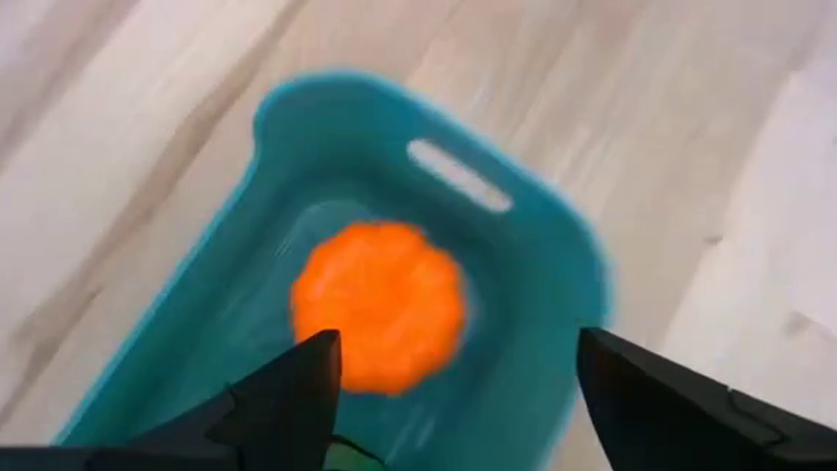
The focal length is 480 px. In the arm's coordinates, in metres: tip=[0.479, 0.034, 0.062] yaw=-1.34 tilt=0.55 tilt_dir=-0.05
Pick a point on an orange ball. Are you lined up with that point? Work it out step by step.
Orange ball: at (378, 307)
Spot straight below the gripper: (421, 346)
Error right in the image ≈ -0.014 m
Error up in the image ≈ 0.011 m
Image right, in the arm's axes = (cos(yaw), sin(yaw)) = (cos(-1.34), sin(-1.34)) = (0.229, -0.973)
Image up, in the arm's axes = (-sin(yaw), cos(yaw)) = (0.973, 0.229)
Move = error right × image right + error up × image up = -0.014 × (0.229, -0.973) + 0.011 × (0.973, 0.229) = (0.007, 0.016) m
Target = tip + move = (0.479, 0.034) + (0.007, 0.016) = (0.486, 0.050) m
Distance to move = √(0.007² + 0.016²) = 0.017 m
Lined up (within 0.02 m)? 0.017 < 0.02, so yes
